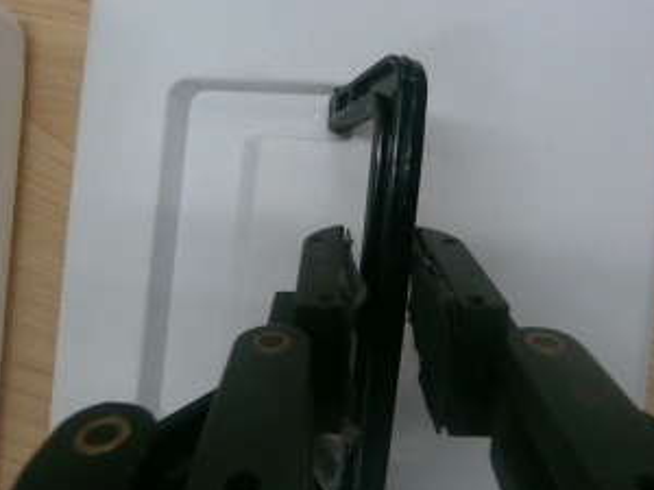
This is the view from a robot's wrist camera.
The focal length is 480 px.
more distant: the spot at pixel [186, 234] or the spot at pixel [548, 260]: spot at pixel [186, 234]
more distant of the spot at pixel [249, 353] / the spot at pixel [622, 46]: spot at pixel [622, 46]
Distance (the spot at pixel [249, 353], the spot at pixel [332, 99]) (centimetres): 8.6
